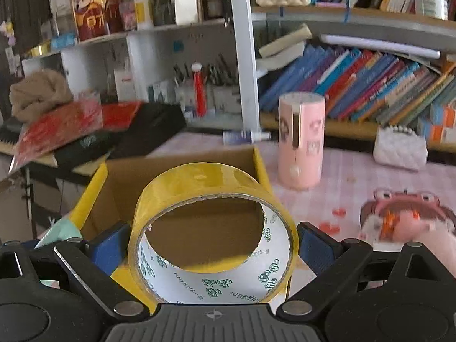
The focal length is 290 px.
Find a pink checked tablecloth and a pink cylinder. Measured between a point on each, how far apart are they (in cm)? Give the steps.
Pink checked tablecloth: pixel (453, 186), depth ≈ 43.7 cm
Pink cylinder: pixel (301, 140), depth ≈ 46.5 cm
Offset in the image plane ≈ 36.1 cm
Depth offset = 46.5 − 43.7 = 2.8 cm
Straight-line distance = √(offset in the image plane² + depth offset²) = √(36.1² + 2.8²) = 36.2 cm
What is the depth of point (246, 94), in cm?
68.6
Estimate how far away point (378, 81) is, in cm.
59.9
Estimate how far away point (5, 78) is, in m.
1.78
